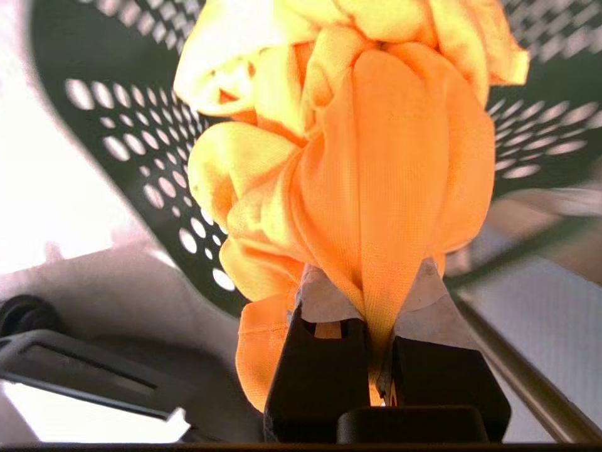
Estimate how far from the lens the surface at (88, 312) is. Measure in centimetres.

about 60.6 cm

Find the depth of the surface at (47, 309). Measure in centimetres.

about 60.1 cm

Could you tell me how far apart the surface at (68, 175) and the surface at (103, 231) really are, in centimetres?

about 8.3 cm

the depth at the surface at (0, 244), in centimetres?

about 57.0 cm

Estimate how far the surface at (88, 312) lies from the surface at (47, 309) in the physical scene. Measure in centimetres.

about 5.4 cm

